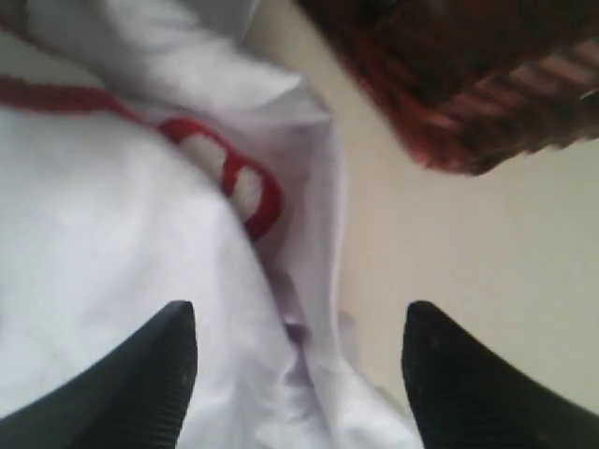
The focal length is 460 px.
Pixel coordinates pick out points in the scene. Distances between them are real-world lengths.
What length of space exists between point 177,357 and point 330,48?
0.207m

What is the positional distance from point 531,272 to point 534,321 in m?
0.031

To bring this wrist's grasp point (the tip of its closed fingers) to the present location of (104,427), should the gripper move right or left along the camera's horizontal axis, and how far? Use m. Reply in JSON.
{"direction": "left", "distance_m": 0.029}

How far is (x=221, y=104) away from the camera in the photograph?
7.96 inches

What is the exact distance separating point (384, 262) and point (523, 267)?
0.100 meters

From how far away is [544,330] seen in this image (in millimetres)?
300

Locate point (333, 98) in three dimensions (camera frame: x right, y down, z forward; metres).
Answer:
(0.020, -0.061, 0.262)

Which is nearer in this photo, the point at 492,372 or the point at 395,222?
the point at 492,372

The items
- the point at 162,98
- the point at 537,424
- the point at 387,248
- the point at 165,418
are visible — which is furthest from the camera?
the point at 387,248

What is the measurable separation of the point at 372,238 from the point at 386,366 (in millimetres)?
73

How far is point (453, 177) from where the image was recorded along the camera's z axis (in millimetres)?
285

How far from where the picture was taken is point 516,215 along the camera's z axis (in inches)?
11.72

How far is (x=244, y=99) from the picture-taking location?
202 millimetres

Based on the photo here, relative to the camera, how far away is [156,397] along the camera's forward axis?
0.296ft

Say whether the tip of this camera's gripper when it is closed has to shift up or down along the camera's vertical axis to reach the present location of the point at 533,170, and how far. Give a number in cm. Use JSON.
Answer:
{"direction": "up", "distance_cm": 5.7}

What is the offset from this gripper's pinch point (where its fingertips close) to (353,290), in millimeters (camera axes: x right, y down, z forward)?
(29, 14, 140)

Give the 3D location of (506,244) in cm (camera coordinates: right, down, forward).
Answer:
(13.2, 2.4, 29.5)

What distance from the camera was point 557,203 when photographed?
1.011 feet

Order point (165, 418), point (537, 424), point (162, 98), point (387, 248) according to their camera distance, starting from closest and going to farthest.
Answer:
1. point (537, 424)
2. point (165, 418)
3. point (162, 98)
4. point (387, 248)

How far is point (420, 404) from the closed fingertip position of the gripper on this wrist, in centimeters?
3.2

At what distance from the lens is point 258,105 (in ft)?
0.667

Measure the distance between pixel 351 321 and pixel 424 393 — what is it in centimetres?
15.8

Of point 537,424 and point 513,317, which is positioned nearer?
point 537,424

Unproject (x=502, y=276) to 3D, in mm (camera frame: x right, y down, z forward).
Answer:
(128, 44, 292)

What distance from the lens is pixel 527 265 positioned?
29.9 centimetres

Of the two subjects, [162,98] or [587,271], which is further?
[587,271]

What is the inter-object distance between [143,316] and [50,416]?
0.131 metres
